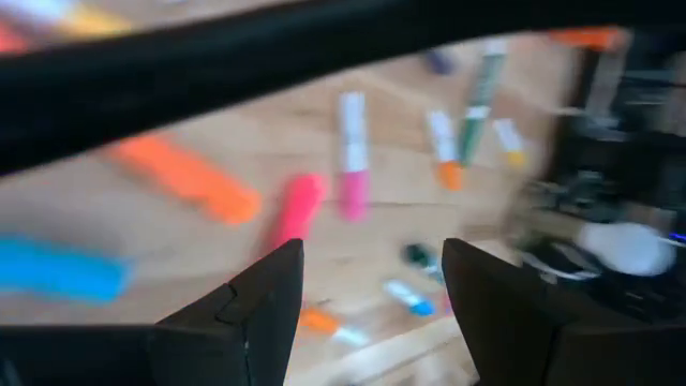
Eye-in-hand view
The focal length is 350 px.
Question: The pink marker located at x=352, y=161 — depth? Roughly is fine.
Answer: 9 inches

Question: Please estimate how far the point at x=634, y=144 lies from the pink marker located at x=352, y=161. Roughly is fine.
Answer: 16 inches

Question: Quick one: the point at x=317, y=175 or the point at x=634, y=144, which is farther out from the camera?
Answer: The point at x=634, y=144

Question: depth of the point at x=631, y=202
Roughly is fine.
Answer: 17 inches

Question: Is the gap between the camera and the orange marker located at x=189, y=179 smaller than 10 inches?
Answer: Yes

